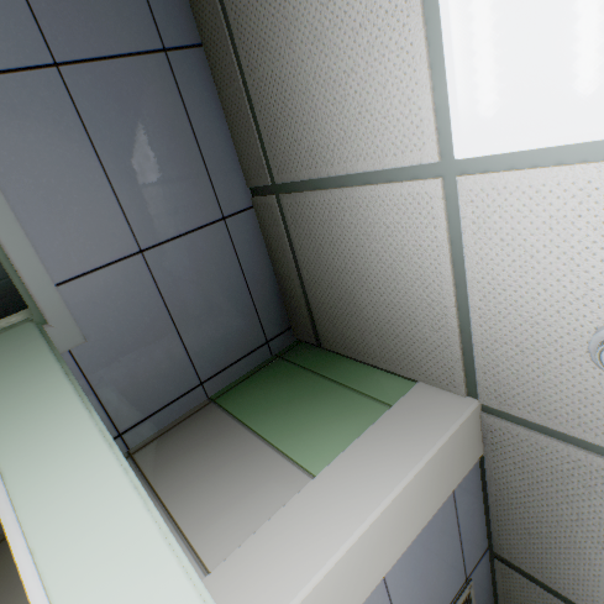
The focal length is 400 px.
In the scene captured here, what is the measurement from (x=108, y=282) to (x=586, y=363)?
195cm

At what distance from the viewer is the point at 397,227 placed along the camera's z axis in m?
1.59

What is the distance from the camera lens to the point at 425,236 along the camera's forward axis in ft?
4.94

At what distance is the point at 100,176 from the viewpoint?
5.91 ft

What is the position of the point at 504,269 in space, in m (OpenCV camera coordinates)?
(0.68, -0.10, 1.32)

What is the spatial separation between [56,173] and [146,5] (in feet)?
2.86

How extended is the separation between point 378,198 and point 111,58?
1.33 metres

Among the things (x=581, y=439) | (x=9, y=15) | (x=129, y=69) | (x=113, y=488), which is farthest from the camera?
(x=129, y=69)

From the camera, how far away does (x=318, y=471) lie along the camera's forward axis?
160 cm

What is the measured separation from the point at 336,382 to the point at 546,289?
3.77 feet

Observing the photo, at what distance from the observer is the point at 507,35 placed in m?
1.04

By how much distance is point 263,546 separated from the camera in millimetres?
1324

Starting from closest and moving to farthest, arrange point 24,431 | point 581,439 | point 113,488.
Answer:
point 113,488 → point 24,431 → point 581,439

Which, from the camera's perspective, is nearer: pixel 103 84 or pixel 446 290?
pixel 446 290

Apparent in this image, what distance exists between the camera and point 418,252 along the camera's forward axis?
1.56 m

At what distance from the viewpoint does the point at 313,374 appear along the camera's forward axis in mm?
2240

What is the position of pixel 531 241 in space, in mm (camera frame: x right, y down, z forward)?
(703, -183, 1219)

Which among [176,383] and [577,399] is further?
[176,383]

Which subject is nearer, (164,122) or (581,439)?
(581,439)

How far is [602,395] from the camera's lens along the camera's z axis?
4.14ft

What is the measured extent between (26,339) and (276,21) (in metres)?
1.59

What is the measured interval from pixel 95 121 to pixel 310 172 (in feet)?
3.18

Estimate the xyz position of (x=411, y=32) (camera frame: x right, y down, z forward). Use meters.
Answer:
(0.33, -0.81, 1.22)
